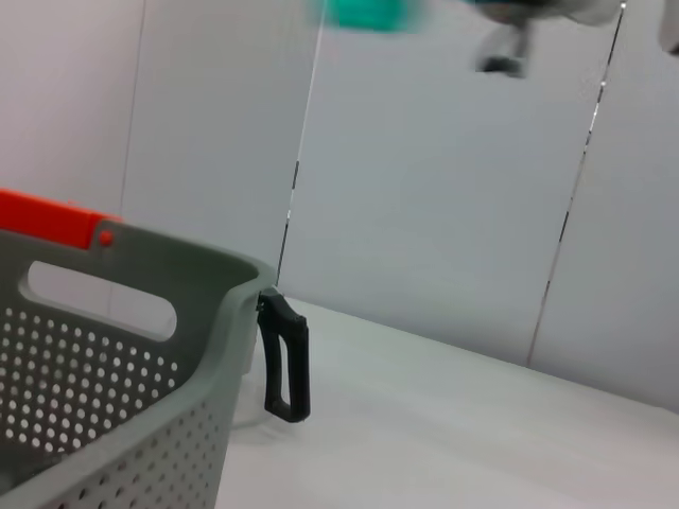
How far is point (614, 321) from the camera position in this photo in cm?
86.3

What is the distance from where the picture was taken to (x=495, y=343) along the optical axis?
0.914 meters

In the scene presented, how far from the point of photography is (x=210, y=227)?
78.4 centimetres

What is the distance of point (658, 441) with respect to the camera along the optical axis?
0.728 meters

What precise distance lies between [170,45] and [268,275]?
1.289ft

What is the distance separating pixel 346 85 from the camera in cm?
92.1

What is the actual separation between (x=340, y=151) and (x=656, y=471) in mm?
562

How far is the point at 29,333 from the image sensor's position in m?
0.408

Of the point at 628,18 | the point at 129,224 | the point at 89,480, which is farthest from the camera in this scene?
the point at 628,18

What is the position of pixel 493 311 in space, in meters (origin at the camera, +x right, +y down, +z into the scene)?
(0.226, 0.074, 0.908)

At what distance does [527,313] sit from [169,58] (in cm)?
56.9

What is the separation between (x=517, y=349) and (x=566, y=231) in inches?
6.94

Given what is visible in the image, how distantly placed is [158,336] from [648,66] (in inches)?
27.85

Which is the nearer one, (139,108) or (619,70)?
(139,108)

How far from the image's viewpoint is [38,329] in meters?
0.406

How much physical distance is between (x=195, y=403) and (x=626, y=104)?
744mm

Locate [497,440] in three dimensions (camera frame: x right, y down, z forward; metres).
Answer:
(0.163, 0.181, 0.645)

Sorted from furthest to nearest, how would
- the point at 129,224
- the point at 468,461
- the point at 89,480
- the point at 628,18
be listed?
1. the point at 628,18
2. the point at 468,461
3. the point at 129,224
4. the point at 89,480

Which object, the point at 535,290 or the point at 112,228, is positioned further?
the point at 535,290

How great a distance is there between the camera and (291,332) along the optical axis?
53.8 centimetres

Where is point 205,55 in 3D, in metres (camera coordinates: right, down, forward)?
(-0.134, -0.215, 0.689)

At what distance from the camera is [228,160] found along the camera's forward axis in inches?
30.89
